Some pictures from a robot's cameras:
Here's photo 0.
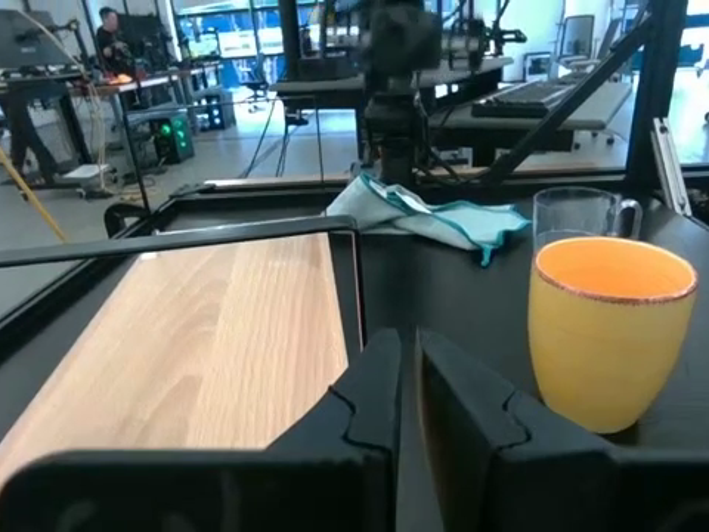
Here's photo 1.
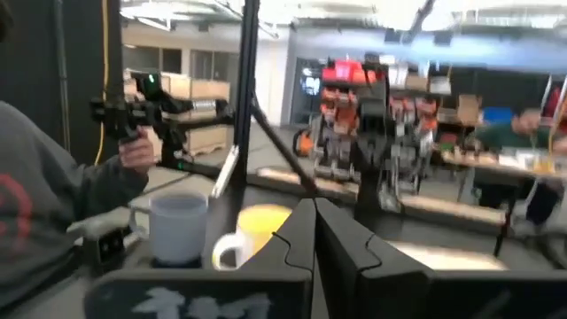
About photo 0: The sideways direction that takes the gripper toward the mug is right.
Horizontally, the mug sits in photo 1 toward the left.
